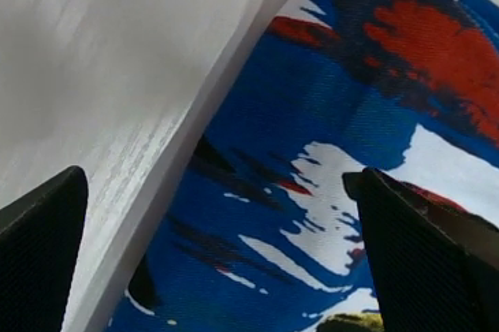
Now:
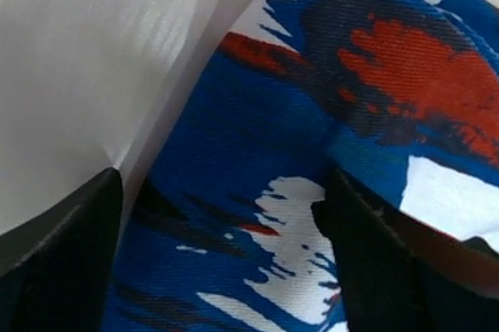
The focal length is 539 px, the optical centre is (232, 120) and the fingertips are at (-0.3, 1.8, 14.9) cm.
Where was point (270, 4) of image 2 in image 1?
out of view
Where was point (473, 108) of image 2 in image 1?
[478, 85]
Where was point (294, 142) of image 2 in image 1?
[327, 107]
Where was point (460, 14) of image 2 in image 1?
[470, 7]
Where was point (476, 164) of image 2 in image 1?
[483, 146]
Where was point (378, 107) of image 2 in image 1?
[398, 71]
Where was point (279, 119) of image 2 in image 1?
[315, 85]
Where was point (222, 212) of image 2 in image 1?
[263, 168]
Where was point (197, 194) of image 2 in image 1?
[243, 150]
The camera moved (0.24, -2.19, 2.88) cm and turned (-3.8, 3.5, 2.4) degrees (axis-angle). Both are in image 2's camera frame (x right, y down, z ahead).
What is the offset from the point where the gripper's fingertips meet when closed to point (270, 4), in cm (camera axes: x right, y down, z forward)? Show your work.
Match in image 1: out of view, so can't triangulate
Estimated depth ≈ 13.6 cm
Right of the camera = (x - centre x) · depth / focal length = (270 - 232) · 13.6 / 539 = 1.0 cm
Down from the camera = (y - centre y) · depth / focal length = (4 - 120) · 13.6 / 539 = -2.9 cm
From the fingertips = (right, down, depth) - fingertips = (1.0, -2.9, 13.6) - (-0.3, 1.8, 14.9) = (1.3, -4.7, -1.3) cm
Between the fingers? no
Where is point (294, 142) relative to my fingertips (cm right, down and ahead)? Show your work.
Match in image 1: (327, 107)
Lens distortion: small
With the camera's turn undone = (327, 107) rotated by (3.8, -3.5, -2.4) degrees = (292, 68)
Disparity in y = 68 - 142 = -74 px
Pixels from centre = 68 - 120 = -52 px
Depth = (focal length · move down - pixels from centre · move ahead) / disparity = (539 · (-2.19) - (-52) · 2.88) / (-74) = (-1180.41 - (-149.76)) / (-74) = -1030.65 / (-74) = 13.9 cm
Right of the camera = (x - centre x) · depth / focal length = (294 - 232) · 13.9 / 539 = 1.6 cm
Down from the camera = (y - centre y) · depth / focal length = (142 - 120) · 13.9 / 539 = 0.6 cm
From the fingertips = (right, down, depth) - fingertips = (1.6, 0.6, 13.9) - (-0.3, 1.8, 14.9) = (1.9, -1.2, -1.0) cm
Between the fingers? maybe
